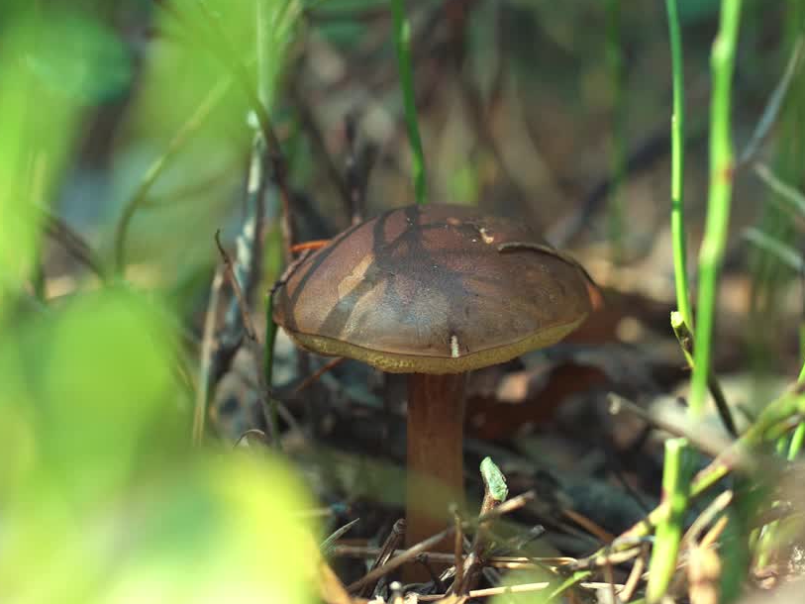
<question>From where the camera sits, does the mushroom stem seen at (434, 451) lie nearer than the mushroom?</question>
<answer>Nope.</answer>
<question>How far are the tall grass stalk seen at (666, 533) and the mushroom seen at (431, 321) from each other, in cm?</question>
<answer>7.7</answer>
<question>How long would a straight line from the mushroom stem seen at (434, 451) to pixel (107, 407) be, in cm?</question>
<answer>16.3</answer>
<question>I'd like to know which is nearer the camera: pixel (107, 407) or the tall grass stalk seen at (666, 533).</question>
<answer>pixel (107, 407)</answer>
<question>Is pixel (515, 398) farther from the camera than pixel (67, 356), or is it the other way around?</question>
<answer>pixel (515, 398)</answer>
